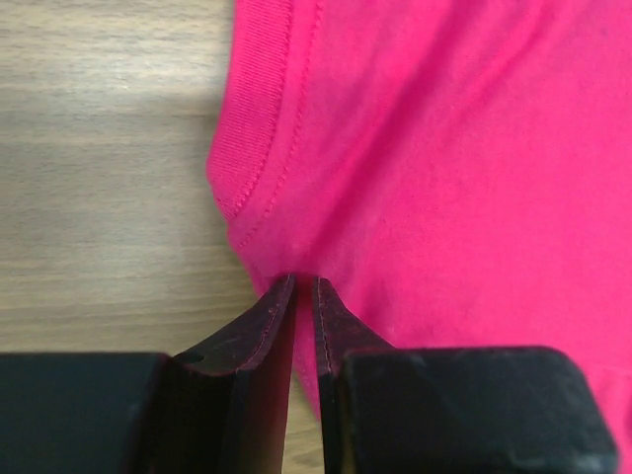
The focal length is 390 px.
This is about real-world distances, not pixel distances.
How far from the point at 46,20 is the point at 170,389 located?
0.13 meters

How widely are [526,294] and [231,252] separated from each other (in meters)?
0.13

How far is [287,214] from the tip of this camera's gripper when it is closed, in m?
0.03

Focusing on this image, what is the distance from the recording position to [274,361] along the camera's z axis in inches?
3.16

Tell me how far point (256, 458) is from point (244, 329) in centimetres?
3.1

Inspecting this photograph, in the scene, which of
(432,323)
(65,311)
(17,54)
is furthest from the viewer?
(432,323)

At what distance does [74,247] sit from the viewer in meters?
0.14

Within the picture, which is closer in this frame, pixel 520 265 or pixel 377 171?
pixel 377 171

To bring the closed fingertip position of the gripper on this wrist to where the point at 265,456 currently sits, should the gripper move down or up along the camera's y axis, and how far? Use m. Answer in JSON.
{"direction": "down", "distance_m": 0.026}

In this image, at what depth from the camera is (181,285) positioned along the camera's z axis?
0.15 metres

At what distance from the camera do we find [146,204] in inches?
5.38

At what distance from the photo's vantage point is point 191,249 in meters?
0.14

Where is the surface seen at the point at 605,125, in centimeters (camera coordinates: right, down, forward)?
(12.0, -4.9, 15.9)

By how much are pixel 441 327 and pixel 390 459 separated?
153mm

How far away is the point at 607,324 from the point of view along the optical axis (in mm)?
190

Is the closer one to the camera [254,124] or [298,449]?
[254,124]

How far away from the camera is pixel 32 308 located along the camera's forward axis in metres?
0.14

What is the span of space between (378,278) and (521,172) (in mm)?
74

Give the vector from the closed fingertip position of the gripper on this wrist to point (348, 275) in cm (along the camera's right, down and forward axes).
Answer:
(1.7, -0.3, 0.4)

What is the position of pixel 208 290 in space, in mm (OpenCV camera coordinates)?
(-43, 19, 150)

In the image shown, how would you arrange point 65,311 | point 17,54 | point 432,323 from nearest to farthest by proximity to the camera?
point 17,54 < point 65,311 < point 432,323

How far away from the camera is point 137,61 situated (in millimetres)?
123

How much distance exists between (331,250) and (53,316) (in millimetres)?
106

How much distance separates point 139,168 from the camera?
0.13 metres

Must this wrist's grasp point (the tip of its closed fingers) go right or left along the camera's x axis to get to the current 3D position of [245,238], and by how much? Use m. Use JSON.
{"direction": "left", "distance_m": 0.021}

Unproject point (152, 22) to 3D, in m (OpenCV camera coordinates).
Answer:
(-0.053, -0.070, 0.121)

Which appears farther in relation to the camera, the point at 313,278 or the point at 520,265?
the point at 520,265
